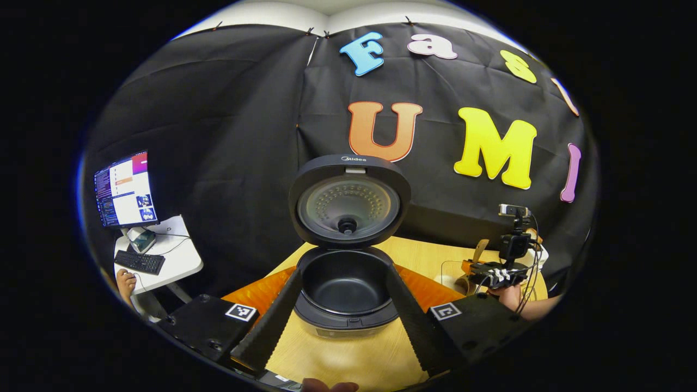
Prompt: please estimate depth for pixel <259, 187>
Measure in mm.
Response: approx. 765mm

Prompt: I need to know: is pixel <280, 226> nearer the camera than pixel <336, 171> is? Answer yes or no.
Response: no

Prompt: quick check: pixel <472, 185> or pixel <275, 98> closer to cam?
Response: pixel <472, 185>

Prompt: Could you estimate how far pixel <227, 219> is from the camera? Measure in mm.
Response: approx. 709mm

Prompt: how far away is pixel <404, 236> from pixel <472, 185>
Measure in mm.
Response: approx. 377mm

Prompt: Tell me the distance from the camera to pixel <404, 236>. Measure in mm.
Response: approx. 707mm

Prompt: Straight-line distance, pixel <336, 171> to pixel <227, 219>? Measure in mm.
Response: approx. 763mm

